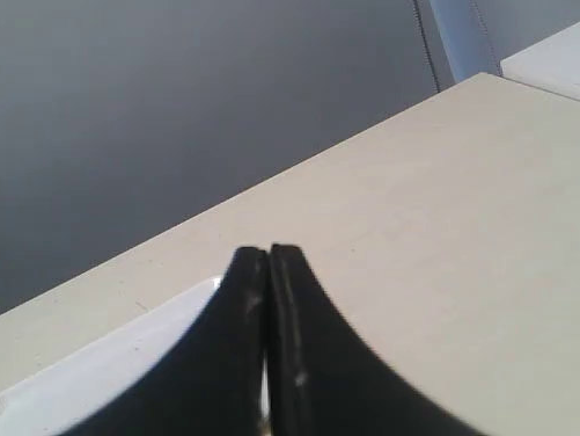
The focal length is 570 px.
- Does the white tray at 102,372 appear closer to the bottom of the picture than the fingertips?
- yes
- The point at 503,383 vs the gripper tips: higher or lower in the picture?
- lower
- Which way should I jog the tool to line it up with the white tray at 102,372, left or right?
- left
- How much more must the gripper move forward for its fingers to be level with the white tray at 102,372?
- 299 millimeters
